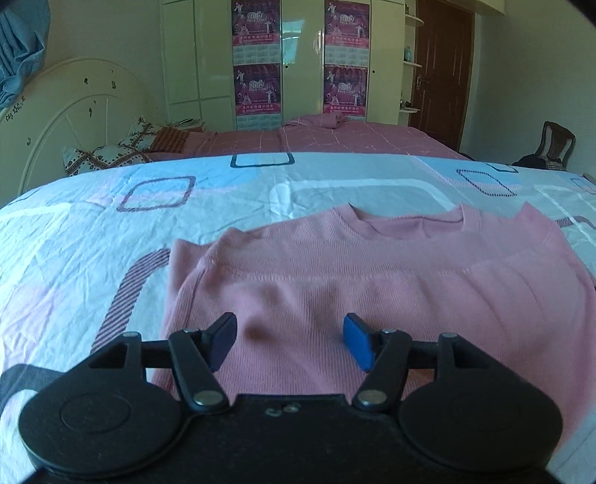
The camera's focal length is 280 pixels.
What is the distance between the cream headboard near column 75, row 112 and the wardrobe near column 298, row 56, measured point to point? -> 1.77 m.
What's the depth to the brown door near column 443, row 75? -> 2.38 m.
The pink knit sweater near column 373, row 268 nearer to the lens than the cream headboard near column 75, row 112? Return a boolean. -> True
Give me the difference in range between the wardrobe near column 298, row 56 and the pink cover near column 335, row 140, the first being farther. -> 0.51 m.
For this image, determine the depth of the spot at column 445, row 94. -> 2.53 m.
Need to know if the spot at column 234, row 28 is further from the camera than the patterned bedsheet near column 75, row 242. Return a boolean. -> True
